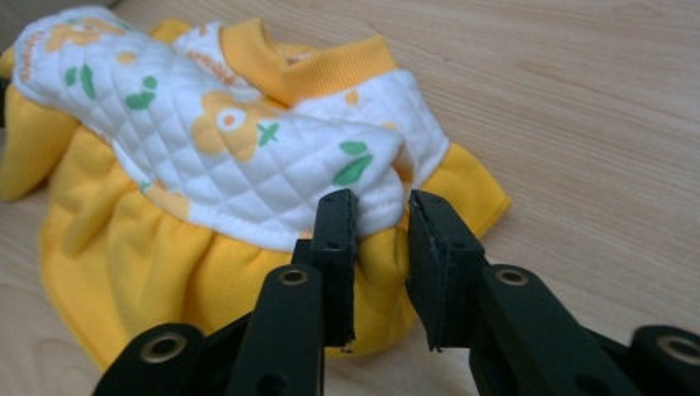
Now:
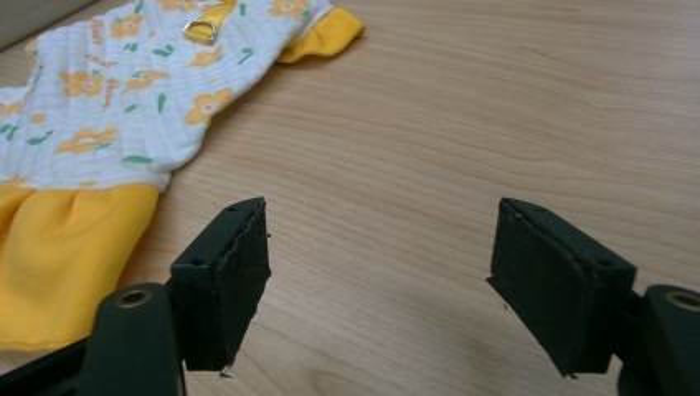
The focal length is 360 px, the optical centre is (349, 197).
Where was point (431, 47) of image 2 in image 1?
[662, 122]
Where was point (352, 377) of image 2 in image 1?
out of view
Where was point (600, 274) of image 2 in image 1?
on the gripper
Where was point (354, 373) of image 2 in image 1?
out of view
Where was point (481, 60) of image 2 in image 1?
out of view
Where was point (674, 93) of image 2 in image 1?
out of view
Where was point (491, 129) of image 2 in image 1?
out of view
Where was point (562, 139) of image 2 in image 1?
out of view
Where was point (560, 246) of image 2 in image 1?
on the gripper
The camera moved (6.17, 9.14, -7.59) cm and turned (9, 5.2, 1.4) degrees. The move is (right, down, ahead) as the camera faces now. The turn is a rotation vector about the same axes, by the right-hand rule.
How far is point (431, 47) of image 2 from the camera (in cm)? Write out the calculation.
Same point in image 1: (662, 122)
Lens distortion: small
With the camera's turn undone = (662, 122) rotated by (-9, -5.2, -1.4) degrees = (602, 176)
Shift in x = 602 - 431 = 171 px
Pixels from centre = 602 - 349 = 253 px
Depth = (focal length × move right - pixels from centre × move ahead) / shift = (360 × 6.17 - 253 × (-7.59)) / 171 = (2221.2 - (-1920.27)) / 171 = 4141.47 / 171 = 24.2 cm
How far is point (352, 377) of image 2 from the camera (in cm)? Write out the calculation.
Same point in image 1: out of view, so can't triangulate
Estimated depth ≈ 12.1 cm
